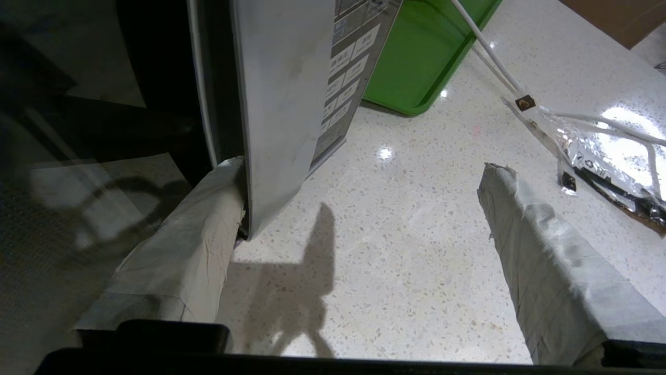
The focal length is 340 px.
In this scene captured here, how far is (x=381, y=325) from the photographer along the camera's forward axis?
0.268 m

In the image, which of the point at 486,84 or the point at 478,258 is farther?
the point at 486,84

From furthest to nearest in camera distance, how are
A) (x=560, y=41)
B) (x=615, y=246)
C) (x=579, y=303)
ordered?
(x=560, y=41)
(x=615, y=246)
(x=579, y=303)

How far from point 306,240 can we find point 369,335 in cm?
9.2

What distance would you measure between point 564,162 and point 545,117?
60 mm

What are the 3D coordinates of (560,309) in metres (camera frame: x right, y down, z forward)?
(0.055, 0.030, 0.081)

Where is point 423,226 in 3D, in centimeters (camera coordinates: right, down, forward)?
(8.5, 3.7, 31.8)

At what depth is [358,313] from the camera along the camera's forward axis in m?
0.269

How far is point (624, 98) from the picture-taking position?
468mm

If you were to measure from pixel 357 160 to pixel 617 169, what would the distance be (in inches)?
12.48

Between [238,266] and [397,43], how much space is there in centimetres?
32.6

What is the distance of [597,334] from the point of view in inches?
2.76

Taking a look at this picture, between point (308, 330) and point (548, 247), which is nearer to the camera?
point (548, 247)

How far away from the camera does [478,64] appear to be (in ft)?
1.427

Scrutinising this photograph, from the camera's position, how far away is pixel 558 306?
8.2 centimetres

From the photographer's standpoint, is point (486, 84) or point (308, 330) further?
point (486, 84)

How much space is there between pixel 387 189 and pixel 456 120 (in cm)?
13.4

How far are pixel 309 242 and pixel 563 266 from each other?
0.222 m

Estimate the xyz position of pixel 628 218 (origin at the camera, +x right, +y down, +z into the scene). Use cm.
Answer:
(33.9, 3.5, 37.9)

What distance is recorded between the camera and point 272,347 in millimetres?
245

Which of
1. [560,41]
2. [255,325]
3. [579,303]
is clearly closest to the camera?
[579,303]

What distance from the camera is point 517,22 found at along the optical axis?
1.609 feet

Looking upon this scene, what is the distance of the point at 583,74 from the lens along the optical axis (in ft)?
1.543
